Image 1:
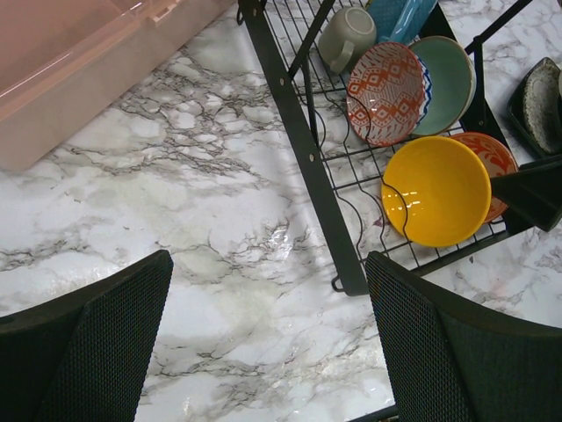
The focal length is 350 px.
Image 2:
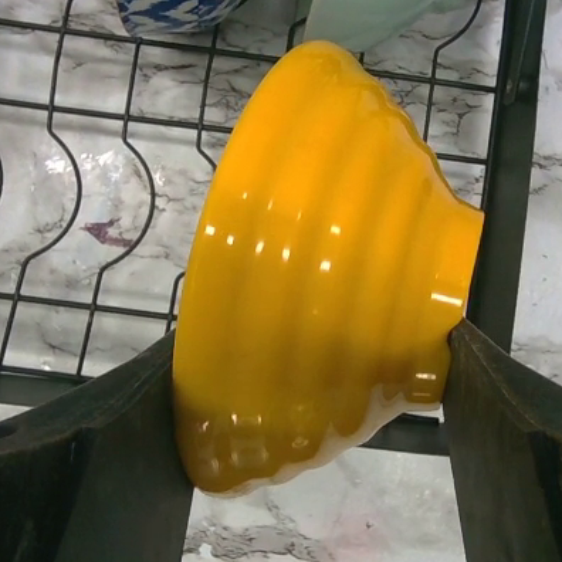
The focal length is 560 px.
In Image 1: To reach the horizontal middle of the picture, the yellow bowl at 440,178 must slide left.
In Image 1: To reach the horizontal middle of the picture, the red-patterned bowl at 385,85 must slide left.
